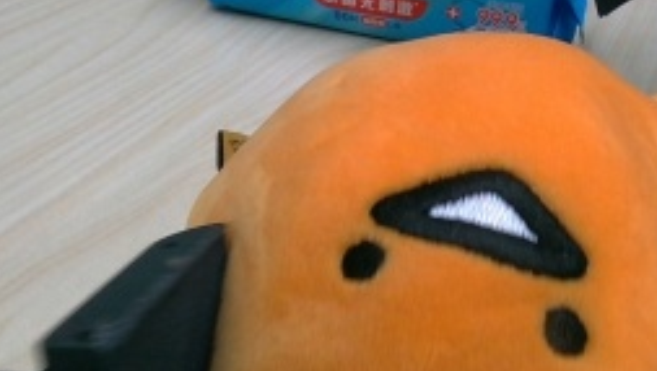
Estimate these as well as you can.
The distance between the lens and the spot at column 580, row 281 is 2.7 inches.
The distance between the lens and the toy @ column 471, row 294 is 2.8 inches.
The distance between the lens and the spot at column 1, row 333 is 7.2 inches.
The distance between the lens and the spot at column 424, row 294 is 2.8 inches.
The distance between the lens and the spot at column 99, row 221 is 8.5 inches.
